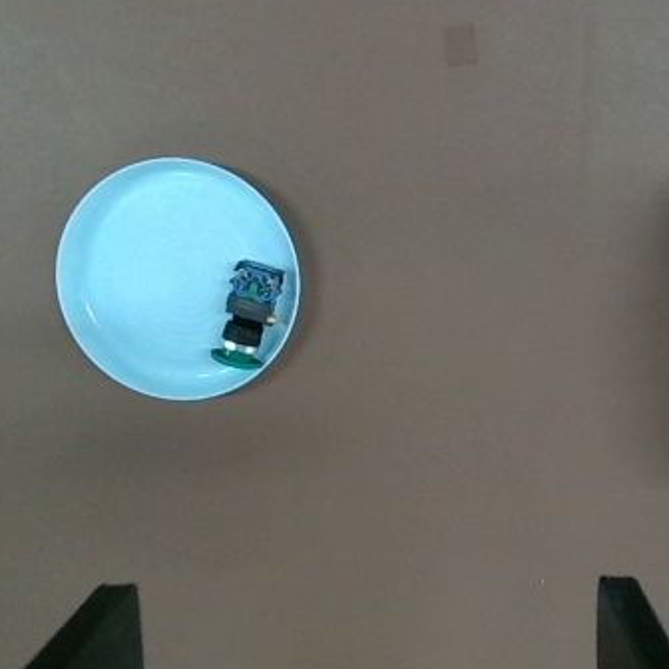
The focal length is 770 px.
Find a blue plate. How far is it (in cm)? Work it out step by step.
Location: (158, 237)
Opposite edges: (56, 279), (297, 279)
Apparent size = 297 - 56 = 241 px
True size ≈ 18.2 cm
Distance = focal length · true size / apparent size = 770 · 18.2 / 241 = 58.1 cm
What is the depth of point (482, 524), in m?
0.627
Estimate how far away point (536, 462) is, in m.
0.619
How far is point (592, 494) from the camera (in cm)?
62.3
